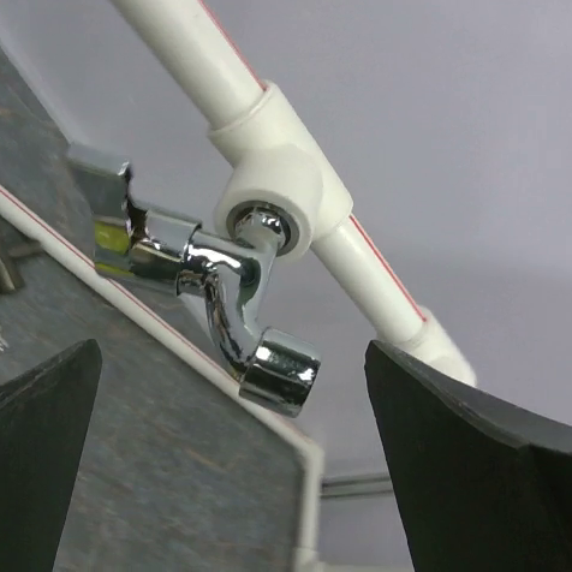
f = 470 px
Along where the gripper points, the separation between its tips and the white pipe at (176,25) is 0.087 m.
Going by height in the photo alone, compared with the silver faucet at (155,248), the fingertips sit lower.
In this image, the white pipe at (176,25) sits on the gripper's left.
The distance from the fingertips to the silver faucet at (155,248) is 0.040 m.
